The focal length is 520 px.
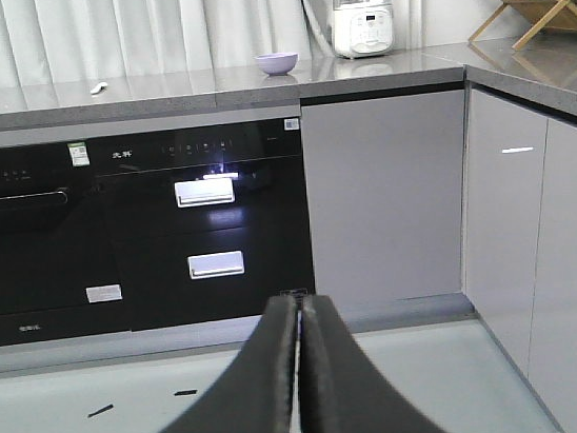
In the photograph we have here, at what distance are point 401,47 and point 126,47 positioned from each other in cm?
102.8

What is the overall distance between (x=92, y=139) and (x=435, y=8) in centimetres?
132.4

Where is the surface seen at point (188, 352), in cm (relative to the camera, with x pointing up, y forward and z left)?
(-44.1, 174.0, 32.2)

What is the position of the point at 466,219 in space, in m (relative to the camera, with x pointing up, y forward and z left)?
(-0.009, 1.562, -0.530)

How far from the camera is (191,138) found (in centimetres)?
147.3

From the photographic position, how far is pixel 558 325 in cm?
109.4

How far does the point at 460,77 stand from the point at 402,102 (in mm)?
166

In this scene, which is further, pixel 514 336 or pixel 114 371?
pixel 114 371

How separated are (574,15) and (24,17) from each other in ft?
5.987

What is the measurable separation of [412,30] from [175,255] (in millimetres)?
1206

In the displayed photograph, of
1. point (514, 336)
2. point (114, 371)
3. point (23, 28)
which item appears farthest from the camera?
point (23, 28)

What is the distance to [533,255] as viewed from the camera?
1.168 meters

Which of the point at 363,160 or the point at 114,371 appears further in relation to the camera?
the point at 114,371

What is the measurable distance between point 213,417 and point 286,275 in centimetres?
159.3

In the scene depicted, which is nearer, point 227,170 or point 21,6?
point 227,170

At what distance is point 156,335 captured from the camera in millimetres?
1724

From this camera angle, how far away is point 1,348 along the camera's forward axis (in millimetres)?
1702

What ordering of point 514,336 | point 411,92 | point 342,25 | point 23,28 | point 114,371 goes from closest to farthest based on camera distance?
point 514,336 → point 411,92 → point 114,371 → point 342,25 → point 23,28

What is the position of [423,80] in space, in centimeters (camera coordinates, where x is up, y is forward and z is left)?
(37.0, 142.5, -36.8)

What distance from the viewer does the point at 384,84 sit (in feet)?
4.674

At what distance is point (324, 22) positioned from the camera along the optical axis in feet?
6.556

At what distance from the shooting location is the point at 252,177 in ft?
5.007

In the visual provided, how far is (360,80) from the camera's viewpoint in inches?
55.84
